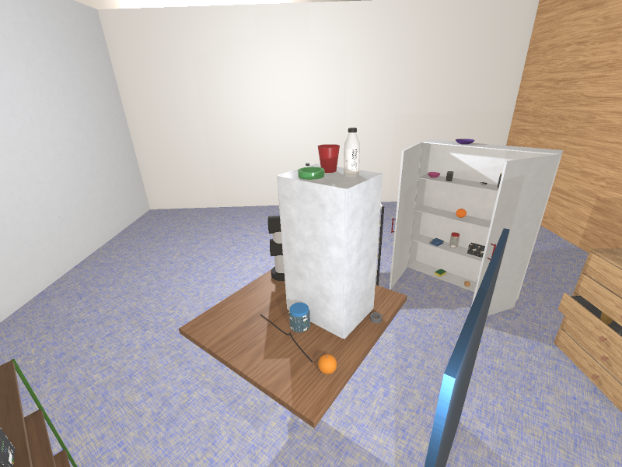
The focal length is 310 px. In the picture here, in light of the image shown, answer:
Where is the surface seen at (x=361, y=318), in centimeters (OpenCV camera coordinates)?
(21.9, 36.6, 132.8)

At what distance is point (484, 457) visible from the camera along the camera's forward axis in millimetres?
1427

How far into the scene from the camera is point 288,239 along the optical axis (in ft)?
4.077

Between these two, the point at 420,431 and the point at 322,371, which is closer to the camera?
the point at 322,371

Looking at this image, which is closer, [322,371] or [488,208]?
[322,371]

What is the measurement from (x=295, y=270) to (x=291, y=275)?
0.044 m

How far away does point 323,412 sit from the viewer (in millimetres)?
976

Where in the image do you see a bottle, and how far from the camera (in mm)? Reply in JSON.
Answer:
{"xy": [351, 154], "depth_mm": 1070}

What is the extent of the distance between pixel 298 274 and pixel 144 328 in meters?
1.646

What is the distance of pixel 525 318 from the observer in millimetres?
2260

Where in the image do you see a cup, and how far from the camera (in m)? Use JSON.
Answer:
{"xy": [329, 157], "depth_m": 1.142}

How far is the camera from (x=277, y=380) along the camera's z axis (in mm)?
1069

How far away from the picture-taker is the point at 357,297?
123.7 centimetres

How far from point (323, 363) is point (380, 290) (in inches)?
22.68

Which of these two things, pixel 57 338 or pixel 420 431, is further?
pixel 57 338

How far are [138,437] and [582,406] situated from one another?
2.313 m

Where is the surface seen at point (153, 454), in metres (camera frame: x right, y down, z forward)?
(-0.756, 1.059, 1.483)

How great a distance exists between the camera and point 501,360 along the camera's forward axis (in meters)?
1.923

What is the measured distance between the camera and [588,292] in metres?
1.763

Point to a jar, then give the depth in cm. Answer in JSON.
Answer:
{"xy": [299, 317], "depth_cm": 124.4}
